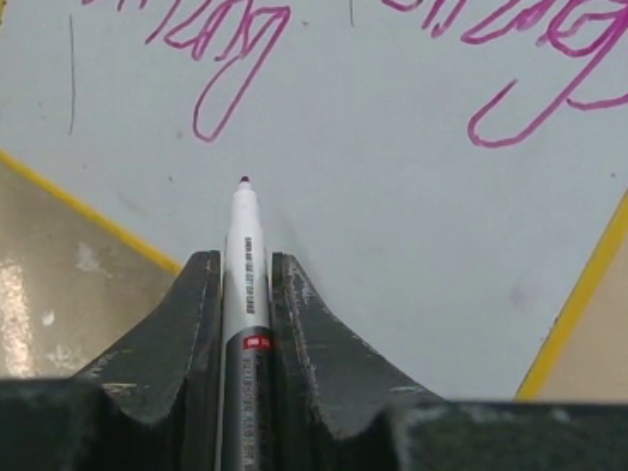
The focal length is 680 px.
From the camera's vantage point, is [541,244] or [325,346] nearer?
[325,346]

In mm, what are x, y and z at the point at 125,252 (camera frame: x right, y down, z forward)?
(-129, 12, 454)

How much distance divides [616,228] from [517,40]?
0.069 m

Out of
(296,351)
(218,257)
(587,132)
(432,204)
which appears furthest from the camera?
(432,204)

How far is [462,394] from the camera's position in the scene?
24.4 centimetres

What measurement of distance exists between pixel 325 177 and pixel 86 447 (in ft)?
0.752

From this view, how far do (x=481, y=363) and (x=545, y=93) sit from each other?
0.094 metres

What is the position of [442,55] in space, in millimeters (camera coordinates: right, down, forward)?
(45, -63, 236)

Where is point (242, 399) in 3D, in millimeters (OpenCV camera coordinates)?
(-11, 24, 102)

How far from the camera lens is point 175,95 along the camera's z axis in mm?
280

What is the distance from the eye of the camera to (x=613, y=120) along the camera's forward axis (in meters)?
0.217

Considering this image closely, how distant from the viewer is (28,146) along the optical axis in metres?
0.315

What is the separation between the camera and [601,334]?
1.478 ft

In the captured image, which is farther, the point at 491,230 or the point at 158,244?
the point at 158,244

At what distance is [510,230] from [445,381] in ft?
0.190

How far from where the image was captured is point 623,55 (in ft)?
0.699

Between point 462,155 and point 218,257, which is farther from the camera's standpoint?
point 462,155

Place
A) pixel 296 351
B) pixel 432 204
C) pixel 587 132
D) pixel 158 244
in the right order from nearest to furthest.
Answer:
pixel 296 351, pixel 587 132, pixel 432 204, pixel 158 244

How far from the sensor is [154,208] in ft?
0.948

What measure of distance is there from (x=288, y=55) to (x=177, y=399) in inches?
8.14

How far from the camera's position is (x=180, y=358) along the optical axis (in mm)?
87

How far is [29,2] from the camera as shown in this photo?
0.307 meters

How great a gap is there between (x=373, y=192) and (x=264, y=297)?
0.129 m
